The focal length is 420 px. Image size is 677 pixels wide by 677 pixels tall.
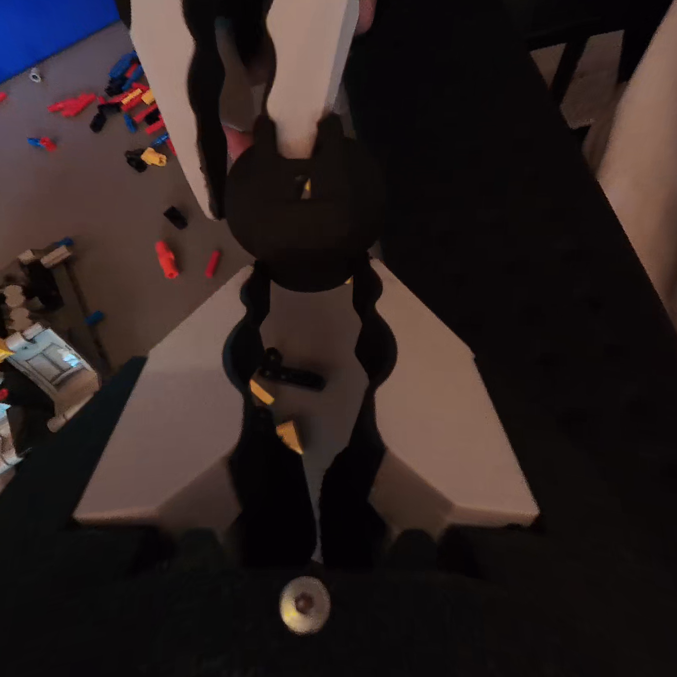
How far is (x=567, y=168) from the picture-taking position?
19.3 cm

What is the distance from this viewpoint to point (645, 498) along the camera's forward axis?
14.6 centimetres

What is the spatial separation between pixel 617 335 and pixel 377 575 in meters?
0.152

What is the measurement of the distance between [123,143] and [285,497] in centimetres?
26.0

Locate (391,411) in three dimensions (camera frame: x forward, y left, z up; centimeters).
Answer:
(8.3, -1.0, -1.4)

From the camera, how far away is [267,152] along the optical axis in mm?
109

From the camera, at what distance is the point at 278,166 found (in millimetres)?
108

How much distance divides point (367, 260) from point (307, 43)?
0.202 ft

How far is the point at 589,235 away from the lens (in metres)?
0.180

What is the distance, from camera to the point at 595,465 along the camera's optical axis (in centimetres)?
15.2

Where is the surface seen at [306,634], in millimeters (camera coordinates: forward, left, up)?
(49, 4, -33)

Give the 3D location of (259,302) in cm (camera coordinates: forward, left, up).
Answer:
(12.0, 2.4, 1.1)

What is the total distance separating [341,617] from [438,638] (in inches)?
0.43

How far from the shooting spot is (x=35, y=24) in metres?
0.300

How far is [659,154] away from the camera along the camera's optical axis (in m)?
0.193

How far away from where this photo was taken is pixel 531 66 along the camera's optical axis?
0.721 feet
